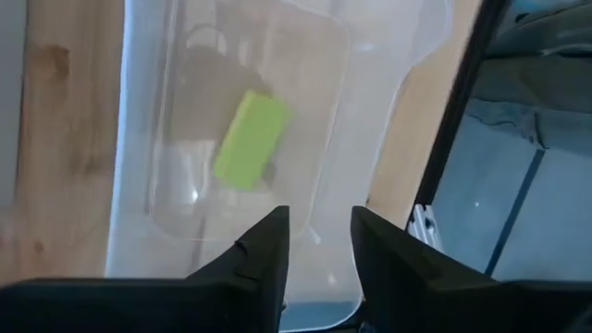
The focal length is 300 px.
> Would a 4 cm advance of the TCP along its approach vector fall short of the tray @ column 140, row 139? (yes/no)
Yes
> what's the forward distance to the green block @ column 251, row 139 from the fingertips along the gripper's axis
About 10.6 cm.
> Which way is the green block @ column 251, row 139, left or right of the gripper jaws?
Should be left.
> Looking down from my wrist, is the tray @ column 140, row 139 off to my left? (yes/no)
Yes
